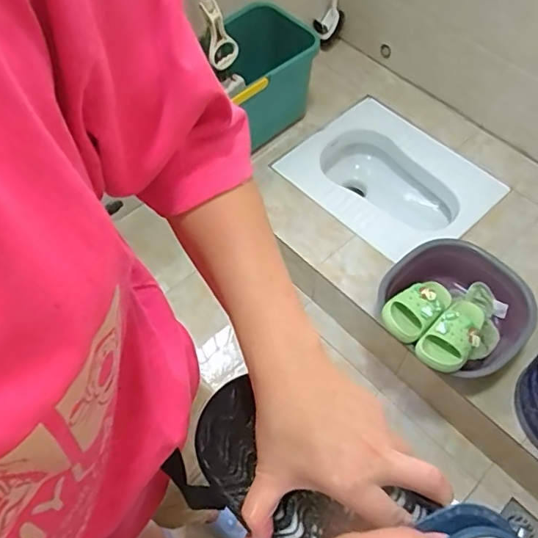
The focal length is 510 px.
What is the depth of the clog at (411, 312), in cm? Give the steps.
Endpoints: (390, 333), (439, 283)
Actual size: about 15.0 cm
Size in the image = sqrt((439 - 390)^2 + (333 - 283)^2) = 70 px
Depth = focal length * actual size / size in the image = 510 * 15.0 / 70 = 109.3 cm
